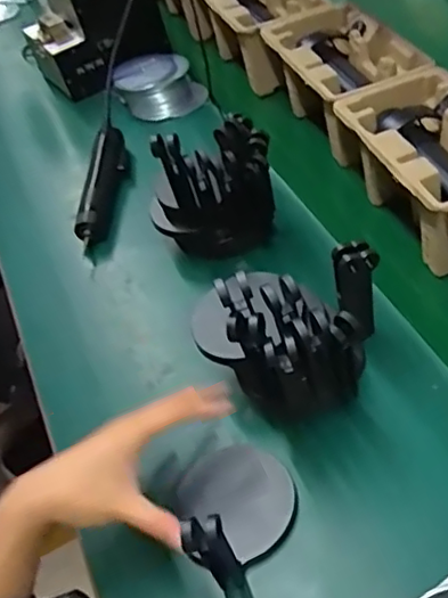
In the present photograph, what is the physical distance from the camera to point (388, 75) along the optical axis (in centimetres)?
77.2

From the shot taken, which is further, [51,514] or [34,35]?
[34,35]

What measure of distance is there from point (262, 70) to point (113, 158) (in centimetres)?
25.6

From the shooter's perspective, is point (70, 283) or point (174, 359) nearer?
point (174, 359)

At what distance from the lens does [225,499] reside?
20.70 inches

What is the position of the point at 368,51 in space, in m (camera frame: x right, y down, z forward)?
(0.188, -0.318, 0.817)

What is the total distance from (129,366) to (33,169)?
480 mm

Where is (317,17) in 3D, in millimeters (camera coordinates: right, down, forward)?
(133, -389, 891)

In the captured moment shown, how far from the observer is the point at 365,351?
1.966ft

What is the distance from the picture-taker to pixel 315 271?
0.807m

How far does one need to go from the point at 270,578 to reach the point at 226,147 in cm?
39.0

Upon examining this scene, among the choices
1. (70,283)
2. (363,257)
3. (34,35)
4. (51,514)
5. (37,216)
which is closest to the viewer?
(51,514)

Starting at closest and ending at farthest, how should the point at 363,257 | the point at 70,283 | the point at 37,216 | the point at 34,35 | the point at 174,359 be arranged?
the point at 363,257 < the point at 174,359 < the point at 70,283 < the point at 37,216 < the point at 34,35

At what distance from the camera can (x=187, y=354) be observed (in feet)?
2.126

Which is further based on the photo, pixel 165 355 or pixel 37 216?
pixel 37 216

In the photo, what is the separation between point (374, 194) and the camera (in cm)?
74.2

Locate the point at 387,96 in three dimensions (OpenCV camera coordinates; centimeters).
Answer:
(19.0, -23.4, 73.0)

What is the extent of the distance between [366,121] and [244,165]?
0.493 ft

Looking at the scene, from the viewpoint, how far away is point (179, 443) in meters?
0.556

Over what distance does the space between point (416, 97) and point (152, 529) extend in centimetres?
55.2

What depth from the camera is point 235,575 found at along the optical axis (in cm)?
48.9

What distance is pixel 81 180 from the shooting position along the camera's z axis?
0.881 meters

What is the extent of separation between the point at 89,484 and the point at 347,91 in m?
0.526
